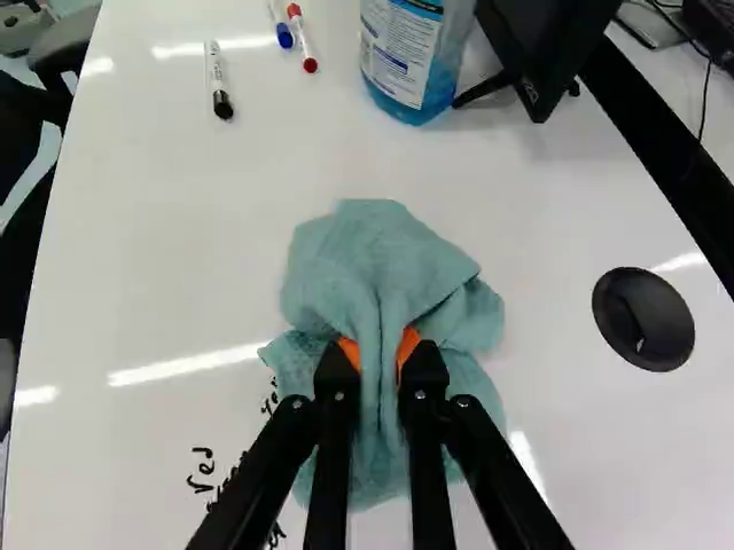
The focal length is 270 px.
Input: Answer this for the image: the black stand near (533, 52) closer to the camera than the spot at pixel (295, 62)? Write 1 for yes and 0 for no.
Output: 1
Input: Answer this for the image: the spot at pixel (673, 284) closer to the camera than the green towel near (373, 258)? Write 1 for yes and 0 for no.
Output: 0
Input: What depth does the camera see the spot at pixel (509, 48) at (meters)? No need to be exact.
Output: 0.26 m
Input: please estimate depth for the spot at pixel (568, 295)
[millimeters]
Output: 234 mm
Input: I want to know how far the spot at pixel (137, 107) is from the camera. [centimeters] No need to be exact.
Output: 30 cm
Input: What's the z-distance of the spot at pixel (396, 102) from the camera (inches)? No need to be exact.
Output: 11 in
